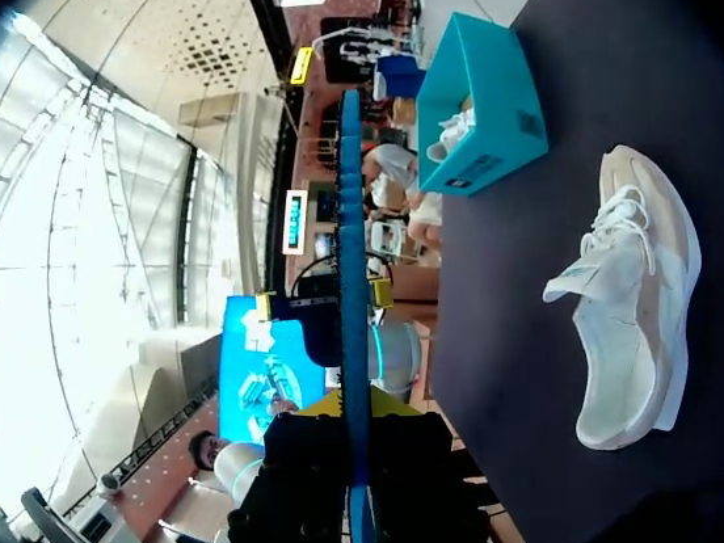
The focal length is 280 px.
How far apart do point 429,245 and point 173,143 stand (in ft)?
20.566

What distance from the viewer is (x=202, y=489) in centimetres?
198.4

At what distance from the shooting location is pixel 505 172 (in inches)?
18.63

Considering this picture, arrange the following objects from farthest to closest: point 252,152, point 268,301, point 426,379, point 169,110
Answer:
point 252,152
point 169,110
point 426,379
point 268,301

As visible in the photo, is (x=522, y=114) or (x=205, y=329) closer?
(x=522, y=114)

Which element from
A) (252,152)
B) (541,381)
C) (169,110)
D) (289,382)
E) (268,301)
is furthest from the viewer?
(252,152)

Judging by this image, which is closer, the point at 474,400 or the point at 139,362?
the point at 474,400

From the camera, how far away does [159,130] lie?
13.973ft

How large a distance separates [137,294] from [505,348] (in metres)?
5.784

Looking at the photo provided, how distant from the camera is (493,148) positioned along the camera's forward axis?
1.266 feet

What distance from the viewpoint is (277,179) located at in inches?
283.48

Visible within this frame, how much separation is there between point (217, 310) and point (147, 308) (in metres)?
1.835

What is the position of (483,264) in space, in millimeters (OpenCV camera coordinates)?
(284, -19, 605)

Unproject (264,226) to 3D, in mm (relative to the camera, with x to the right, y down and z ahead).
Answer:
(-2630, -1243, 7086)

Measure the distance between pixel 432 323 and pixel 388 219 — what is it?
2406mm

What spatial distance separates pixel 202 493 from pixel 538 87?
3.823m

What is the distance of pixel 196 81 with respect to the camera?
4.568 metres

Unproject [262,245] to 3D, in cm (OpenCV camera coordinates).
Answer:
(-265.4, -70.6, 708.6)

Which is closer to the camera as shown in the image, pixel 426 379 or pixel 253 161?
pixel 426 379

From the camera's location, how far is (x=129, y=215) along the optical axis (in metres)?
3.733

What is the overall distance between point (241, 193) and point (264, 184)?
1.097 meters

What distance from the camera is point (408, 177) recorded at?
1900 millimetres

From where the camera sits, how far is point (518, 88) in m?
0.331
